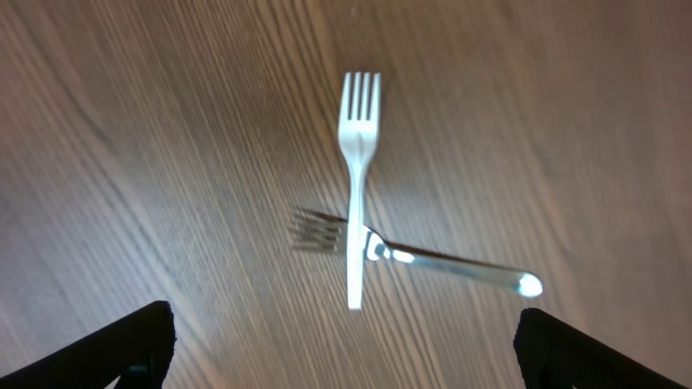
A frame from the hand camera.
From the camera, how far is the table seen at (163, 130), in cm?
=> 24 centimetres.
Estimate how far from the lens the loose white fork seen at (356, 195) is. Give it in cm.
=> Approximately 25 centimetres.
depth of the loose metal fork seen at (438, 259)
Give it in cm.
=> About 26 centimetres.
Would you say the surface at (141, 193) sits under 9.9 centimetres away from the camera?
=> no
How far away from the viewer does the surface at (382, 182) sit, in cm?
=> The surface at (382, 182) sits about 25 centimetres away.
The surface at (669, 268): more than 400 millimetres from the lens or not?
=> no
